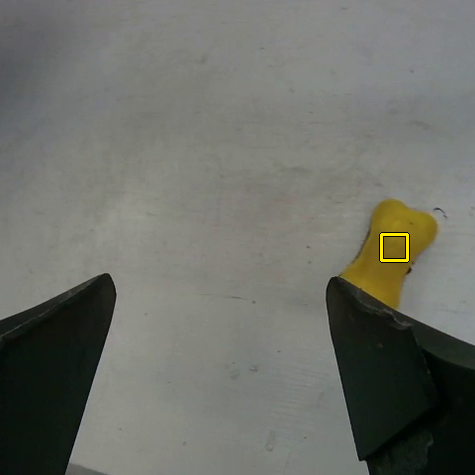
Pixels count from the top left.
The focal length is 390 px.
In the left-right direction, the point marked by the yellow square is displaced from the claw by 104 mm right.
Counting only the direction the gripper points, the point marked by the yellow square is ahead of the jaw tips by 69 mm.
